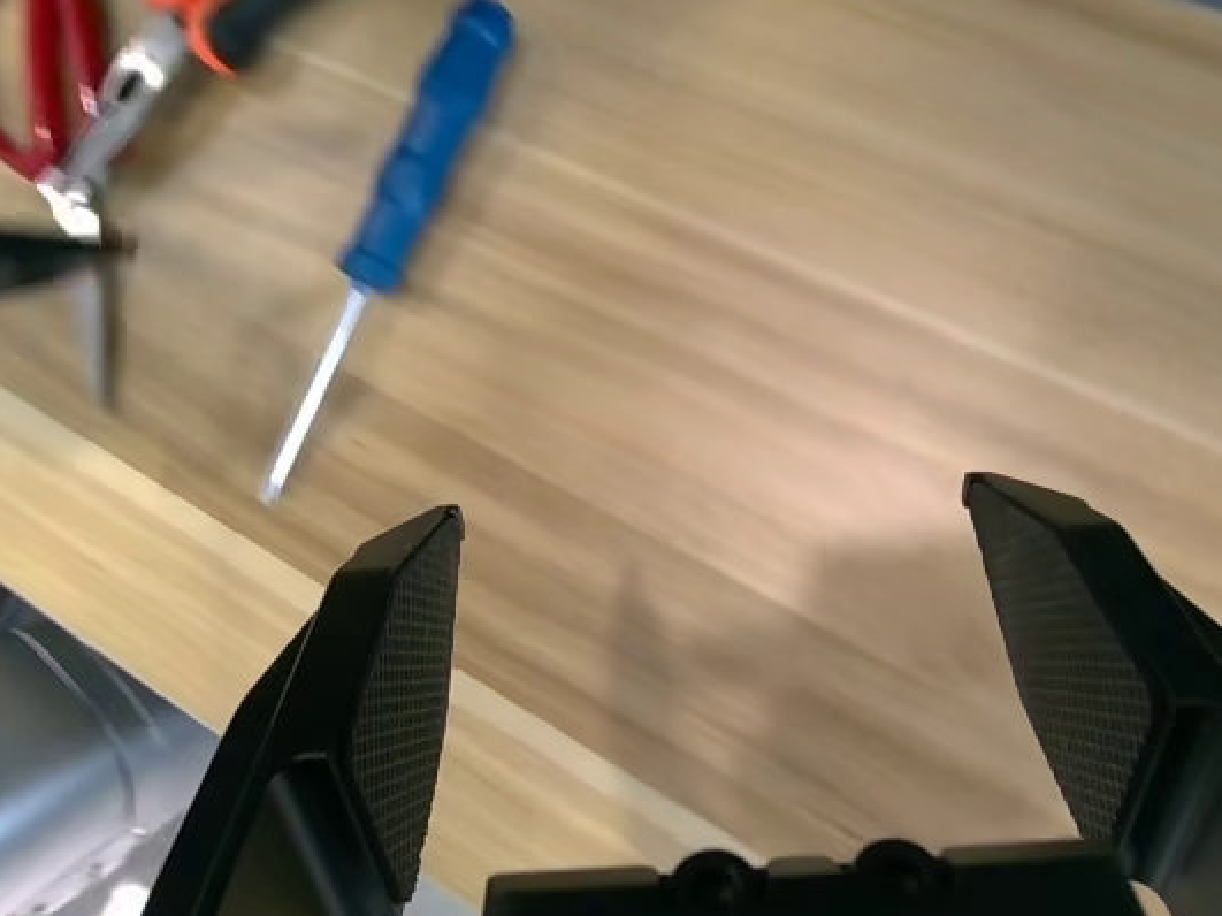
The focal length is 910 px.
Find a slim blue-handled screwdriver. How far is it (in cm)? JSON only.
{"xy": [456, 84], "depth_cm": 25.3}
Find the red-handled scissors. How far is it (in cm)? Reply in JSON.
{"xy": [63, 8], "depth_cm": 28.8}
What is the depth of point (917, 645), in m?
0.224
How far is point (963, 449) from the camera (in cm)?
22.9
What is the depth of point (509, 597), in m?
0.247
